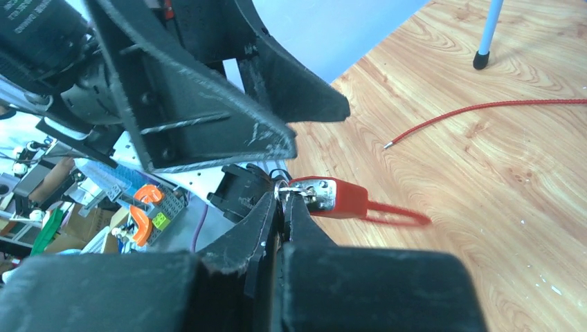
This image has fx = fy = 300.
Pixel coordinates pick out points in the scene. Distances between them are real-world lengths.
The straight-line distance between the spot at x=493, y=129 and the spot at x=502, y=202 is 11cm.
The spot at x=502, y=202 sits 34cm from the camera.
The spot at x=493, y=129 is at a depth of 39cm.
